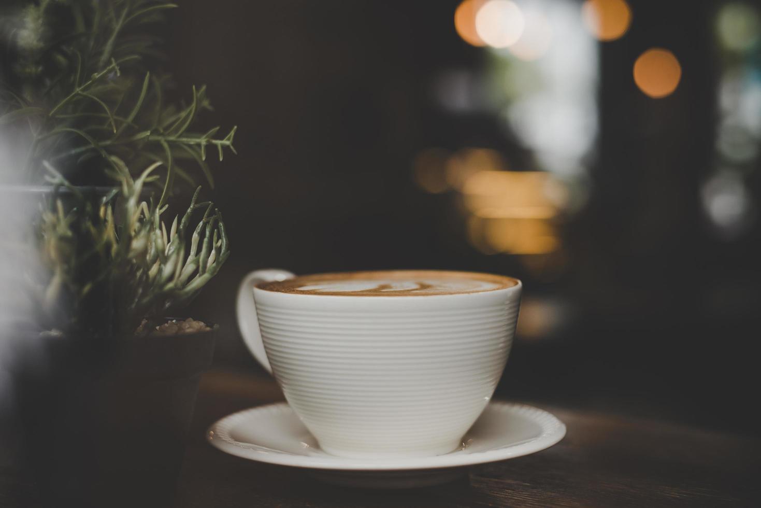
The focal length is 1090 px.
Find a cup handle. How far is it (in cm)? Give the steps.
Pixel: (251, 311)
Endpoints: (256, 360), (259, 269)
Size in the image = √((259 − 256)² + (360 − 269)²) = 91 px
True size ≈ 4.2 cm
Distance = focal length × true size ÷ size in the image = 1090 × 4.2 ÷ 91 = 50.3 cm
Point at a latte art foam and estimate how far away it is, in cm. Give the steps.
Pixel: (392, 284)
Endpoints: (257, 286), (515, 282)
Size in the image = √((515 − 257)² + (286 − 282)²) = 258 px
True size ≈ 11.5 cm
Distance = focal length × true size ÷ size in the image = 1090 × 11.5 ÷ 258 = 48.6 cm
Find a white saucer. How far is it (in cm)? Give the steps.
Pixel: (420, 471)
Endpoints: (213, 444), (563, 435)
Size in the image = √((563 − 213)² + (444 − 435)²) = 350 px
True size ≈ 14.3 cm
Distance = focal length × true size ÷ size in the image = 1090 × 14.3 ÷ 350 = 44.5 cm
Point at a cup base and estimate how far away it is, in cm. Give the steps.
Pixel: (391, 453)
Endpoints: (322, 450), (461, 447)
Size in the image = √((461 − 322)² + (450 − 447)²) = 139 px
True size ≈ 5.6 cm
Distance = focal length × true size ÷ size in the image = 1090 × 5.6 ÷ 139 = 43.9 cm
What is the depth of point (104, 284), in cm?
39.1
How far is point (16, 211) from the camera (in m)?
0.419
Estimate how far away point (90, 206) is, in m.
0.397
